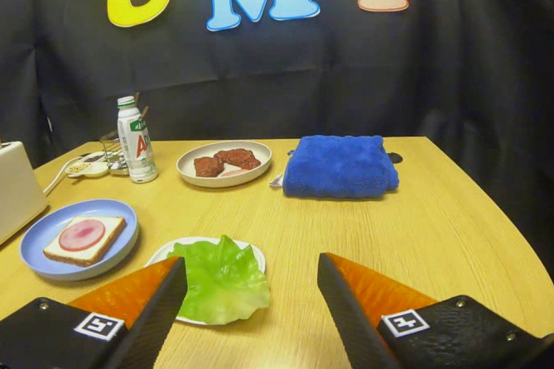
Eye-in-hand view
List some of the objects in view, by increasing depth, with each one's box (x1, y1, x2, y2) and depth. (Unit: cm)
1. bread slice with ham: [43, 215, 126, 266]; 30.4 cm
2. blue plate: [20, 199, 138, 280]; 32.5 cm
3. toast slice: [43, 215, 127, 266]; 34.6 cm
4. blue folded towel: [283, 136, 399, 199]; 41.7 cm
5. white plate: [176, 141, 272, 188]; 48.6 cm
6. white green bottle: [117, 96, 157, 183]; 51.9 cm
7. brown meat piece: [194, 156, 224, 177]; 55.9 cm
8. brown meat piece: [214, 148, 261, 170]; 58.2 cm

